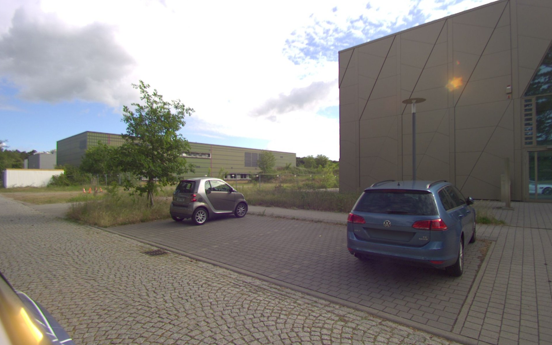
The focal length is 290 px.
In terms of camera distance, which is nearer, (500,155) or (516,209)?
(516,209)

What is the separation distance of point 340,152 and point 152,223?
13732mm

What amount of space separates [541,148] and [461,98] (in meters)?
4.17

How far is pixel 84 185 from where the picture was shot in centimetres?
4109

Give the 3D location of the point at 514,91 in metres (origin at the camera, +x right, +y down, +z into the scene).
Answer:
(11.64, -3.84, 14.28)

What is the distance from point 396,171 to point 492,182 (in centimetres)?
472

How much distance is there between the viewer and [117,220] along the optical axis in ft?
33.5

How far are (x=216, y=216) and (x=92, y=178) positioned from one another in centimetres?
4294

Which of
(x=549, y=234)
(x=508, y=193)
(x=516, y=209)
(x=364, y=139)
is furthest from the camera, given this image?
(x=364, y=139)

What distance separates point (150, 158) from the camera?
1375cm

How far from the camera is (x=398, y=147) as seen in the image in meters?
17.8

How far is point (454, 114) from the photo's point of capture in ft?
52.1

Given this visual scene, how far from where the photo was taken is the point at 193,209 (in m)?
9.44

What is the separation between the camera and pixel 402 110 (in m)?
17.7

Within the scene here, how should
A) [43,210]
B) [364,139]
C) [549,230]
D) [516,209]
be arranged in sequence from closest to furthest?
[549,230]
[516,209]
[43,210]
[364,139]

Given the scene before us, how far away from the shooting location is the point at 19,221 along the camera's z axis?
10867mm

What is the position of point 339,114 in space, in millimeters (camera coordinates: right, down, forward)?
(4493, -3950, 20420)

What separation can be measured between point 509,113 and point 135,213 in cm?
1761

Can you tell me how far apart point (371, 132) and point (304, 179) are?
5188cm

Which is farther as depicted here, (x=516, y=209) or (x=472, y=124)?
(x=472, y=124)

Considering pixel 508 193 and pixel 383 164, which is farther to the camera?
pixel 383 164

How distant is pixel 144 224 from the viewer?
10318mm

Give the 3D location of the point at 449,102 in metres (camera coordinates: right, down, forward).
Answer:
(9.51, -3.73, 16.00)
